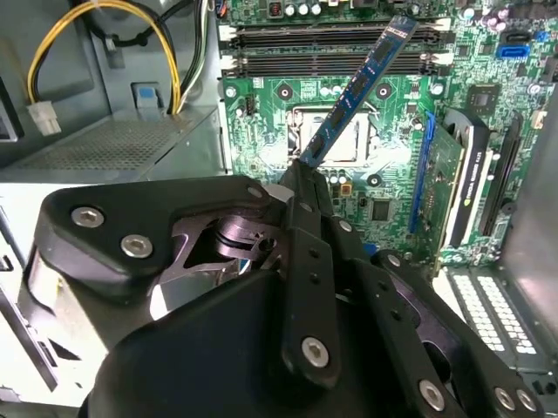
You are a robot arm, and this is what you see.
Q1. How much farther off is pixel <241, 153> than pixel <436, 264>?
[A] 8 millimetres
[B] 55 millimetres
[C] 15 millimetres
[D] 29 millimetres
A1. B

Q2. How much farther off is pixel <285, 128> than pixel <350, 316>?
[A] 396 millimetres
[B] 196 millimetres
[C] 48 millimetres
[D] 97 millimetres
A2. B

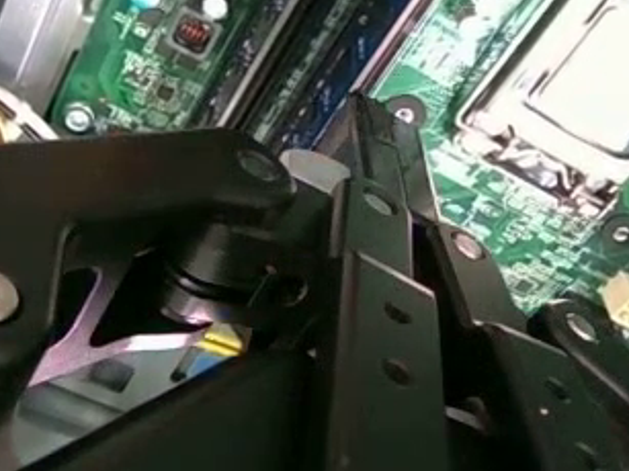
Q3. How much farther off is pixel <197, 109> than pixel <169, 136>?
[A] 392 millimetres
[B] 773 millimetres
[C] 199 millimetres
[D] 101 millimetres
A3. D

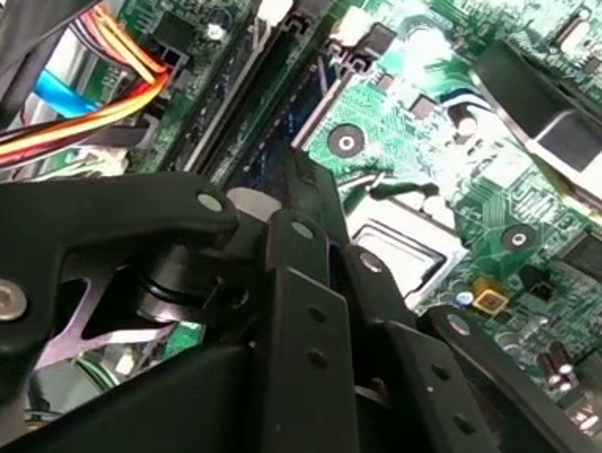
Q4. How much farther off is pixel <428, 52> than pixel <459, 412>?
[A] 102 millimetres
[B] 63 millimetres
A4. A

